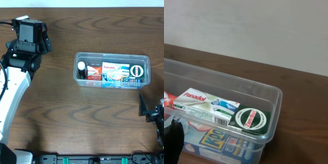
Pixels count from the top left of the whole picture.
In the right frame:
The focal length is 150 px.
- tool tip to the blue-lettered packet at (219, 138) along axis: 88 mm
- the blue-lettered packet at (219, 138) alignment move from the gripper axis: 54 mm left, then 93 mm down
